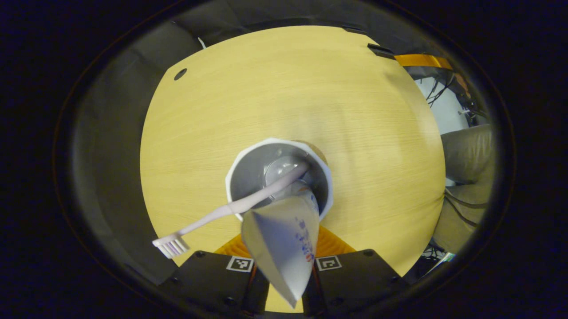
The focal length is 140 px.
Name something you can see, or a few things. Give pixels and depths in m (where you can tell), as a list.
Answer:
- white toothpaste tube [284, 239]
- white cup [248, 170]
- pale toothbrush [222, 212]
- brown coaster [320, 153]
- wooden table [284, 89]: 0.295 m

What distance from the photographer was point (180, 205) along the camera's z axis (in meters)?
0.333

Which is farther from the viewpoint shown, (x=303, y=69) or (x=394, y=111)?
(x=303, y=69)

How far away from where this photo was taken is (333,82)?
0.276 meters

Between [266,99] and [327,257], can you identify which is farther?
[266,99]

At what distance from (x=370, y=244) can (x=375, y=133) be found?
11.83 inches

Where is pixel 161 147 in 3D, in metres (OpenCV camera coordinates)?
(-0.427, -0.058, 0.359)

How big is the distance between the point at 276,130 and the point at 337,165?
0.151 meters

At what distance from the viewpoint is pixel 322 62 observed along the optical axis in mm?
284

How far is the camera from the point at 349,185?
263 millimetres

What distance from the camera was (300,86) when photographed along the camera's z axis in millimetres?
289

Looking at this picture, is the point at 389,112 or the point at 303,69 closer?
the point at 389,112

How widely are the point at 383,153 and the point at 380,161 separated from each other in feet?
0.076

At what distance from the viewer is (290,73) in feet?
0.976

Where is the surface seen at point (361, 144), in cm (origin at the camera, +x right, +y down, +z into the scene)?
(16.2, -4.2, 26.2)

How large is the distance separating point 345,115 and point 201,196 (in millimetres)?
413

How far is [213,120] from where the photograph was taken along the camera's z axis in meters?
0.321

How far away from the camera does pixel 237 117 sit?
308mm
